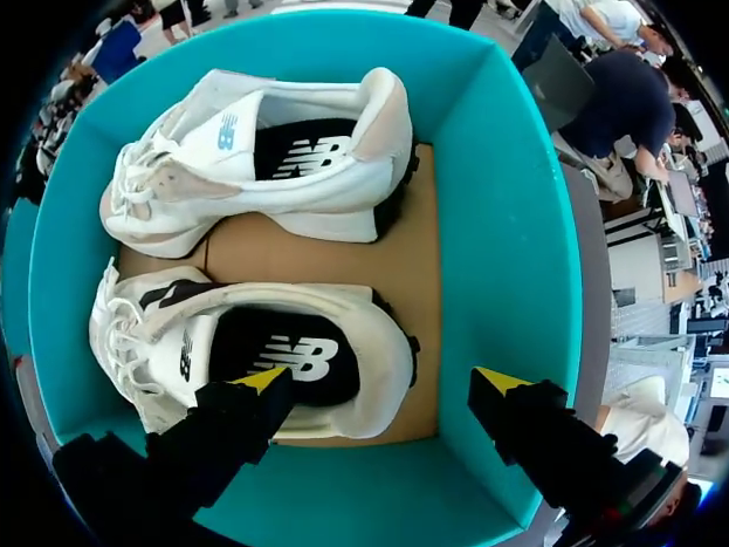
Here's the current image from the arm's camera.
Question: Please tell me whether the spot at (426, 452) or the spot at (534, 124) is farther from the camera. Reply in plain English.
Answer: The more distant is the spot at (426, 452).

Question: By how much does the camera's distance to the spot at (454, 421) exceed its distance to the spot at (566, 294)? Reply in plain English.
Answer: About 3.3 inches.

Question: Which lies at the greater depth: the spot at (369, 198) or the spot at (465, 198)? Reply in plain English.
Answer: That's the spot at (465, 198).

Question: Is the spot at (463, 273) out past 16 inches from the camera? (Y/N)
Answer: N

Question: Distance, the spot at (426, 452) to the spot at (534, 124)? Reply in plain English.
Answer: Around 9.4 inches, point to point.

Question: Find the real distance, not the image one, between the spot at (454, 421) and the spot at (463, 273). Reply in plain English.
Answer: Somewhere around 4.6 inches.

